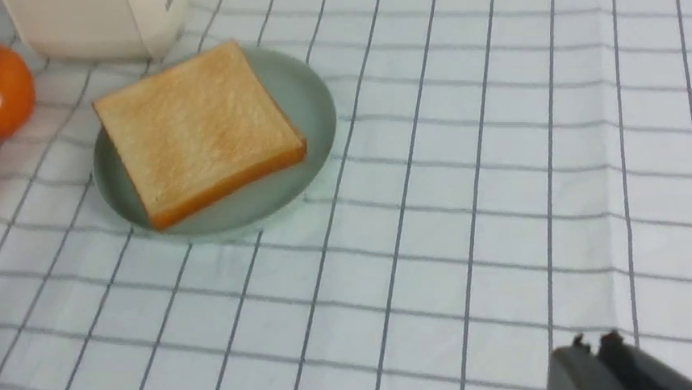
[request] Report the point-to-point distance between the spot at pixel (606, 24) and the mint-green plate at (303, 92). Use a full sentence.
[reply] The actual distance between the spot at pixel (606, 24) and the mint-green plate at (303, 92) is close to 0.240 m.
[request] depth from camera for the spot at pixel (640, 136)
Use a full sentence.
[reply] Relative to the camera, the spot at pixel (640, 136) sits at a depth of 0.515 m.
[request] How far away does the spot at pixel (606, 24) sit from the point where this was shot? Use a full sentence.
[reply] From where the picture was taken, the spot at pixel (606, 24) is about 0.586 m away.
